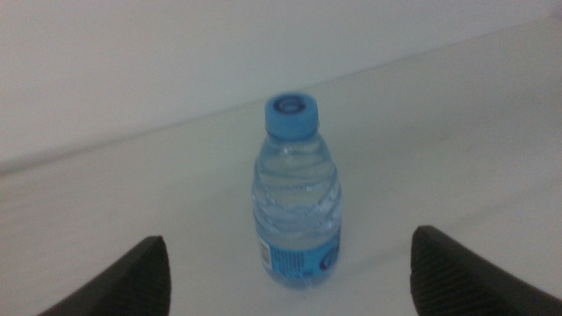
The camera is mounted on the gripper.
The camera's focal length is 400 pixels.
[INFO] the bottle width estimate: 0.062 meters.
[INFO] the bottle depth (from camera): 0.289 meters.
